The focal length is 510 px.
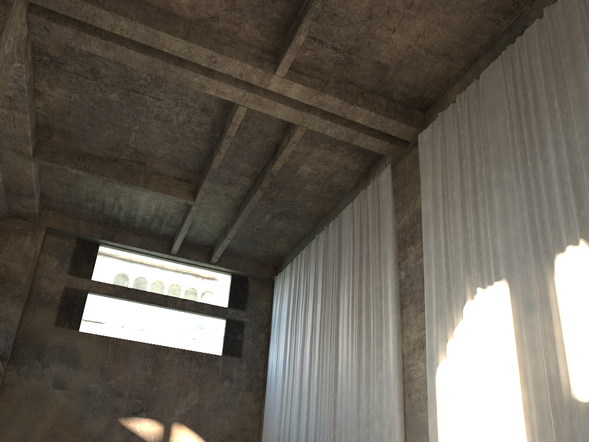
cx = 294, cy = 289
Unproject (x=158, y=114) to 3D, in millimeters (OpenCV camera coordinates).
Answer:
(-3251, -4170, 12081)

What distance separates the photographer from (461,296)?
8792mm

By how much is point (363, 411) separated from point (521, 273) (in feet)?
15.4

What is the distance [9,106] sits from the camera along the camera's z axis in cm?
1136

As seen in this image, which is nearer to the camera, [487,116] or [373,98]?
[487,116]

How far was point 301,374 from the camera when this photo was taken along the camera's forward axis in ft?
47.4

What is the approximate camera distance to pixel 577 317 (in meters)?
6.47

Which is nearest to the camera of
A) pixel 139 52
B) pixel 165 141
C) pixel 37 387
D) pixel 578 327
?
pixel 578 327

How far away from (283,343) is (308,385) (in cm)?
286

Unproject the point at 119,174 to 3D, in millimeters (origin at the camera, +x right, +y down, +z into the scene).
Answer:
(-4812, -3150, 13887)

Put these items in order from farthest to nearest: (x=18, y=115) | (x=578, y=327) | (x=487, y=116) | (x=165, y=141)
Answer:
1. (x=165, y=141)
2. (x=18, y=115)
3. (x=487, y=116)
4. (x=578, y=327)

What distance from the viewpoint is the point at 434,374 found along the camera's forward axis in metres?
8.94

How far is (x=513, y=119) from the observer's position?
8348mm

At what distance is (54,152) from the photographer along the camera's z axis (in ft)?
43.8

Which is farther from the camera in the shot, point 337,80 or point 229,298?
point 229,298

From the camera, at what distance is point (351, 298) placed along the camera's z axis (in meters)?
12.5

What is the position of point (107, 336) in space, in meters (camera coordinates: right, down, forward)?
(-6.02, 1.53, 16.25)

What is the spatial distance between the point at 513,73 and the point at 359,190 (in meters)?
5.67

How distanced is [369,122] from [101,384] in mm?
11102

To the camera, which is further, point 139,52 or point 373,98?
point 373,98

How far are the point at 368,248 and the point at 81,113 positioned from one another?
7.67 metres

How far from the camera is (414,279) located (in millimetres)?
10450

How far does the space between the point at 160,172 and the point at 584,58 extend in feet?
34.6
